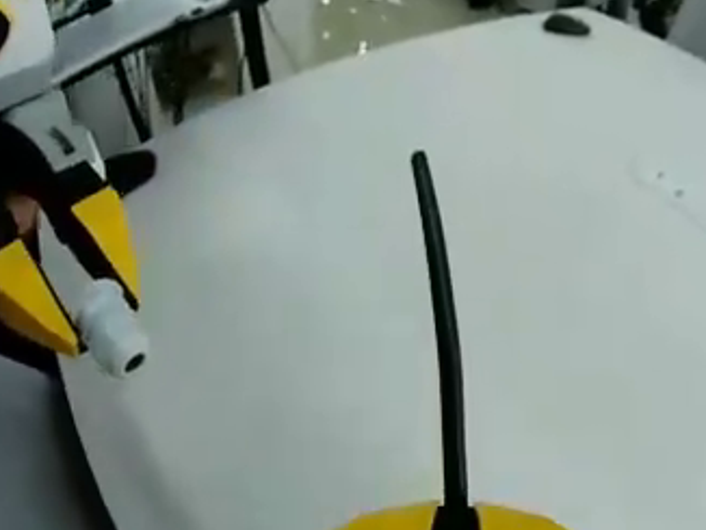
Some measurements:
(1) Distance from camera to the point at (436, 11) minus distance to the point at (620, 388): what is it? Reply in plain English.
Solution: Measured from the camera, the point at (436, 11) sits behind the point at (620, 388) by 109 inches.
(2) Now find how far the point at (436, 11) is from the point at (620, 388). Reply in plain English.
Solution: Straight-line distance, the point at (620, 388) to the point at (436, 11): 135 inches.
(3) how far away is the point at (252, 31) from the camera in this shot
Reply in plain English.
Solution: The picture puts the point at (252, 31) at a depth of 27 inches.
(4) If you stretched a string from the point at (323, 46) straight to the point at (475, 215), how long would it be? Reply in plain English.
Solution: The estimated distance from the point at (475, 215) to the point at (323, 46) is 104 inches.
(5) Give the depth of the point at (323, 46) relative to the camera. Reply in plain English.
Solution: The range from the camera to the point at (323, 46) is 105 inches.
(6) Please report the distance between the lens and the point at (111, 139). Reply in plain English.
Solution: The distance between the lens and the point at (111, 139) is 62 inches.
